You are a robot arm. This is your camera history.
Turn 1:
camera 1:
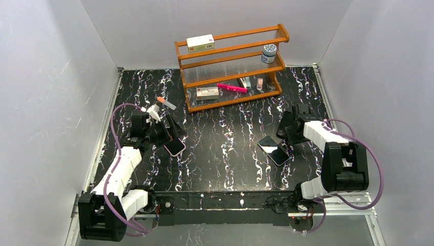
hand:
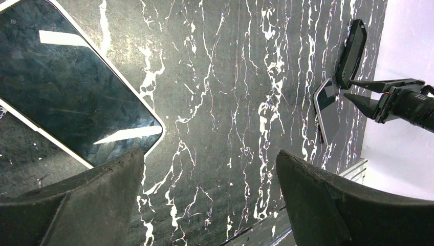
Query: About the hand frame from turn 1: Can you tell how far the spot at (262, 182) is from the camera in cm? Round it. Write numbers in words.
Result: Thirty-eight centimetres
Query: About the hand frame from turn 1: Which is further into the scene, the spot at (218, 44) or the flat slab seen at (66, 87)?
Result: The spot at (218, 44)
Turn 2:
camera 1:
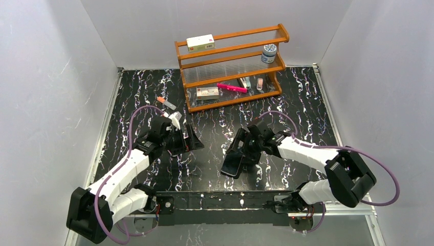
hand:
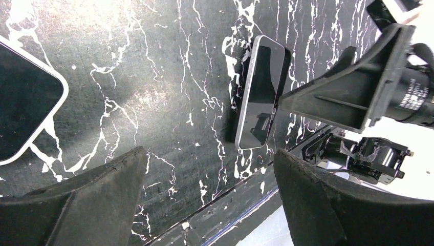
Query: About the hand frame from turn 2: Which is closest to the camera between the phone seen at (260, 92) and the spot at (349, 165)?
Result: The phone seen at (260, 92)
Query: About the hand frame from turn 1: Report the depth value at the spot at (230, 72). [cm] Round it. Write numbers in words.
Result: Twenty-nine centimetres
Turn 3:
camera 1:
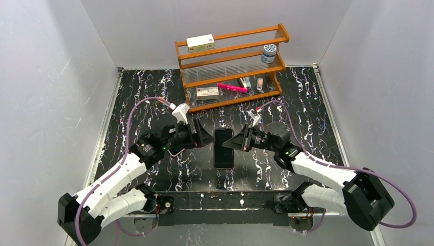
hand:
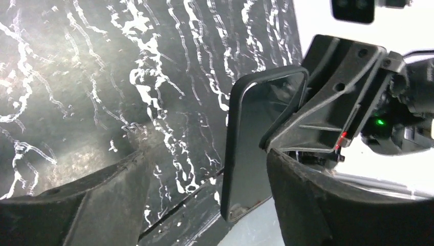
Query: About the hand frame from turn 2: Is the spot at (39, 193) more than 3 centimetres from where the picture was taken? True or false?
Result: True
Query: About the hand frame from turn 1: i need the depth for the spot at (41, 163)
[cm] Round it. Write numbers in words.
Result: Eighteen centimetres
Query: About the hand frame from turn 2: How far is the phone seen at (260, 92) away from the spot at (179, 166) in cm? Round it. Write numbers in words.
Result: Fourteen centimetres
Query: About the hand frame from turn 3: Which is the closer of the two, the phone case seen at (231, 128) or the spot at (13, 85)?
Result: The phone case seen at (231, 128)
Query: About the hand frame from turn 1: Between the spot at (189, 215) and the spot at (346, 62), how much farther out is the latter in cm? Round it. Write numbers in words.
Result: Twenty-one centimetres
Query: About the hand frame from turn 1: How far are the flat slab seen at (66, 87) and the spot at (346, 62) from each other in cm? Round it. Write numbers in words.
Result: Fifty-four centimetres
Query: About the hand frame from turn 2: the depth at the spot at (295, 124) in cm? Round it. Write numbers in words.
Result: Forty-two centimetres
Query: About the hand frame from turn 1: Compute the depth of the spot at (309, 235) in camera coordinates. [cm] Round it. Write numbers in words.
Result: Ten centimetres
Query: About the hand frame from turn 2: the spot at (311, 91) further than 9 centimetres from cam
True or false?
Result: True
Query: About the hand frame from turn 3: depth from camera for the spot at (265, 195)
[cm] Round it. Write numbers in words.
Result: Twenty-three centimetres
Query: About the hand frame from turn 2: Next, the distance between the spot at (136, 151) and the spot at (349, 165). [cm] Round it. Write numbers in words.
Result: Forty-eight centimetres
